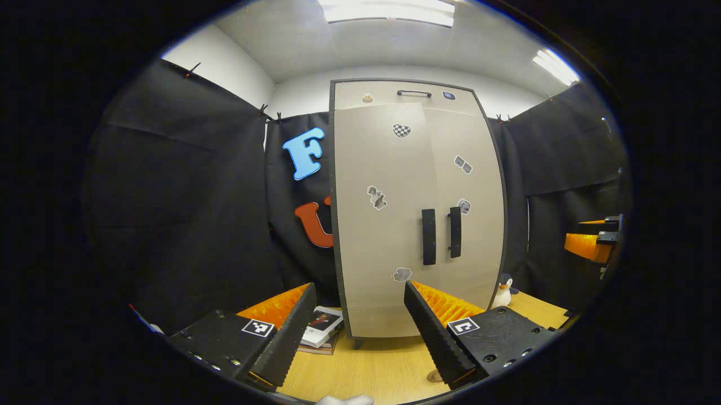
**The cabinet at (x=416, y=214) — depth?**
414 millimetres

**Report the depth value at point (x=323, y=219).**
976 millimetres

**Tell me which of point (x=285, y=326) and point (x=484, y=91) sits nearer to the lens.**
Point (x=285, y=326)

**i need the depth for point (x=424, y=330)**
83 millimetres

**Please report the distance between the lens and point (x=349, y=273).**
422 millimetres

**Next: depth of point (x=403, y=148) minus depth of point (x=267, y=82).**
-875 millimetres

